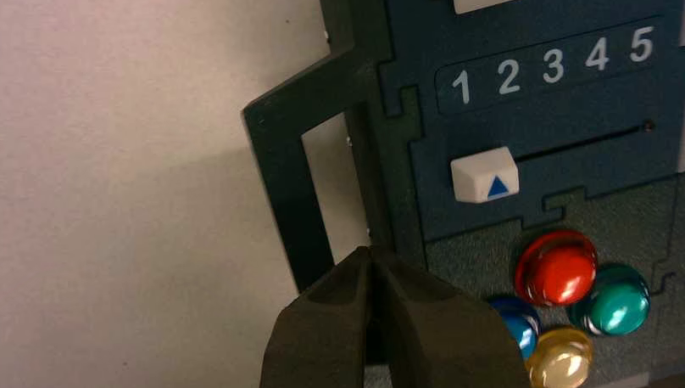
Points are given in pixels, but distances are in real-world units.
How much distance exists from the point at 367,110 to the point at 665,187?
122 mm

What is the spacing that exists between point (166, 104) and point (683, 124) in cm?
19.2

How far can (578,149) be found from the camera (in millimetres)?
128

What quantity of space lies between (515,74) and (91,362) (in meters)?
0.22

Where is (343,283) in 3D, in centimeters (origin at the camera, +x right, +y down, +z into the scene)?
(0.0, 2.5, 10.3)

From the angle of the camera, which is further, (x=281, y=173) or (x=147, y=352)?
(x=147, y=352)

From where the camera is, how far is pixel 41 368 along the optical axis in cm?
17.3

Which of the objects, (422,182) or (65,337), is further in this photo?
(65,337)

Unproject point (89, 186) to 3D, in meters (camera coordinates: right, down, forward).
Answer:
(-0.103, -0.003, 0.148)

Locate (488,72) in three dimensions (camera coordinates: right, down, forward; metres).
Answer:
(0.046, -0.038, 0.115)

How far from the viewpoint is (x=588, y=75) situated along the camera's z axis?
0.392 ft

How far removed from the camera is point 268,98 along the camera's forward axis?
11.0cm

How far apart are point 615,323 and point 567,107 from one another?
9.2cm

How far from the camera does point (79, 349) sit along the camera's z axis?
173 millimetres

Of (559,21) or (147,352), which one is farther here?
(147,352)

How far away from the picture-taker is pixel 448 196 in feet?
0.42

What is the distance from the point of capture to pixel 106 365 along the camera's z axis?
0.18 metres

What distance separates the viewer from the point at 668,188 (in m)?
0.14

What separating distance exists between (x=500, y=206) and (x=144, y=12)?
0.14 metres

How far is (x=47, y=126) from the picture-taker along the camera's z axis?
0.457 ft
